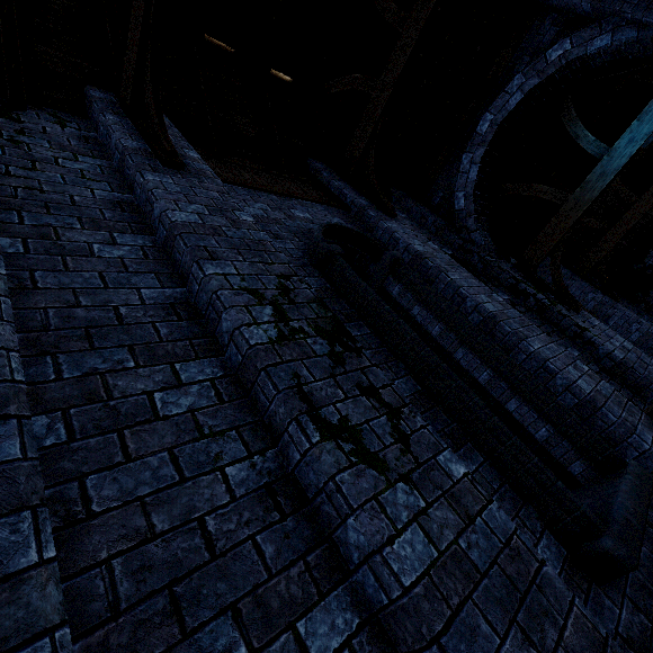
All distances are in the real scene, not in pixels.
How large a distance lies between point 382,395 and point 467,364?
7.25 feet

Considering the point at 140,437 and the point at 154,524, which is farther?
the point at 140,437

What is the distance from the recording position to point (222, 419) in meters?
2.15

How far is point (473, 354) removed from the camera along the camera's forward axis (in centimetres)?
423

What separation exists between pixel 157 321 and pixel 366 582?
1982 millimetres

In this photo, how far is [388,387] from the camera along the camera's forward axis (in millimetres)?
2590

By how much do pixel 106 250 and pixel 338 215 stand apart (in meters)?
4.10

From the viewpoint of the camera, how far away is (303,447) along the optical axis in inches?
77.7

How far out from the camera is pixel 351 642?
160 centimetres

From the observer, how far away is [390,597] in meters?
1.62

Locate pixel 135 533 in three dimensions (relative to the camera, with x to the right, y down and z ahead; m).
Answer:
(-0.79, 0.86, 1.56)

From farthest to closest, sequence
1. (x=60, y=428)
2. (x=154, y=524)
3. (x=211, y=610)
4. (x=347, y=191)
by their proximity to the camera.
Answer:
(x=347, y=191), (x=60, y=428), (x=154, y=524), (x=211, y=610)

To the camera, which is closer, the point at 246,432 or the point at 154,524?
the point at 154,524

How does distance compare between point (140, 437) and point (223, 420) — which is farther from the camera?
point (223, 420)

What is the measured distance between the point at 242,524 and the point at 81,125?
4.97 metres

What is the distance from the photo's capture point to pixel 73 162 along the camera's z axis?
361cm

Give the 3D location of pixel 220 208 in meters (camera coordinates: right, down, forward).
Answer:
(-1.06, -1.19, 3.60)

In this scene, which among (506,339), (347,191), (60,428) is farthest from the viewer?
(347,191)

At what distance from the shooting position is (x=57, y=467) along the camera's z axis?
161cm

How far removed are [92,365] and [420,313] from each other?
12.0 ft

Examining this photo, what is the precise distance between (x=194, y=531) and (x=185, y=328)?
135 centimetres

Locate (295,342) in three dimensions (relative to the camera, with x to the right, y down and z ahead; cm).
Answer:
(-21, 11, 251)

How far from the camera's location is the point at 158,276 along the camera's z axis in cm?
286
